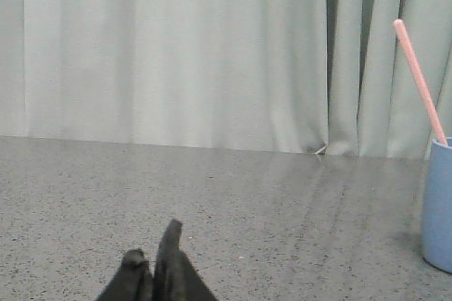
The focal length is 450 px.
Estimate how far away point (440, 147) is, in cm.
37.1
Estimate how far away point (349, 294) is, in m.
0.343
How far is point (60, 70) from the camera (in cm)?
75.9
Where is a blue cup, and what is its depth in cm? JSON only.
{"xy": [438, 223], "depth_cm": 38.2}
